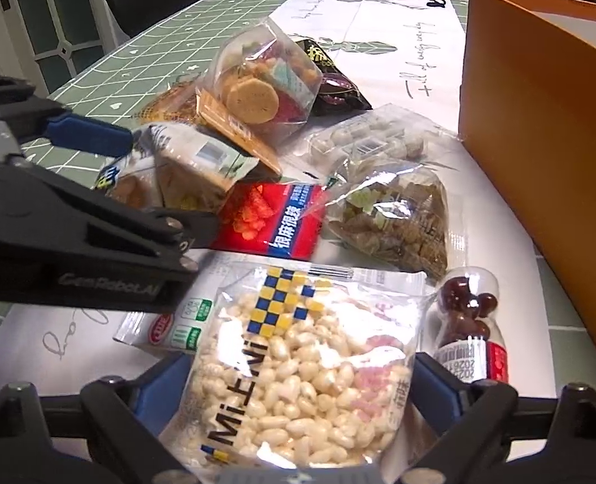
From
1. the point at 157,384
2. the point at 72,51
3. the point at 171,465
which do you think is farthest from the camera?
the point at 72,51

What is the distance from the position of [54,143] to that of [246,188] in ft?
0.36

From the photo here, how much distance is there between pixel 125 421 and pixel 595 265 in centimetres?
19.0

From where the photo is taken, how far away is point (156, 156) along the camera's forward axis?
0.20 m

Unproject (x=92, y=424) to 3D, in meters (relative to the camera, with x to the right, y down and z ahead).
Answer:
(-0.042, 0.037, 0.074)

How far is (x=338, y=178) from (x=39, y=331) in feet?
0.63

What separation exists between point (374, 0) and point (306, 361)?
26.75 inches

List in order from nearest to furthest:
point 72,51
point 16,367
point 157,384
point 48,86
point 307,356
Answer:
point 157,384
point 307,356
point 16,367
point 72,51
point 48,86

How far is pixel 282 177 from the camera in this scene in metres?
0.27

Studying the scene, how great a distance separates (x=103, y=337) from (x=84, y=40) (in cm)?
168.2

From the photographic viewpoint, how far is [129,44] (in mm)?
581

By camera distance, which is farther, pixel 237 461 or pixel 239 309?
pixel 239 309

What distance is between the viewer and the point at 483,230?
0.22 metres

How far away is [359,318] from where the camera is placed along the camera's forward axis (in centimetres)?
13.9

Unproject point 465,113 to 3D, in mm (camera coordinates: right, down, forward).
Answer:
(114, -89, 267)

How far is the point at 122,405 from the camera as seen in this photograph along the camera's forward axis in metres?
0.08

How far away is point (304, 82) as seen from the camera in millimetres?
279

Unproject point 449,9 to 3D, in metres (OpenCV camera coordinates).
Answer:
(0.241, -0.376, 0.577)

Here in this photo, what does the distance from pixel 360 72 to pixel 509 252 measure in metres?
0.25

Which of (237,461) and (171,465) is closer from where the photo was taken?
(171,465)

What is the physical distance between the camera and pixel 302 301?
14.4 cm

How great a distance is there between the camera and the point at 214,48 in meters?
0.49

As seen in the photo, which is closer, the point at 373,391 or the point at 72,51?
the point at 373,391
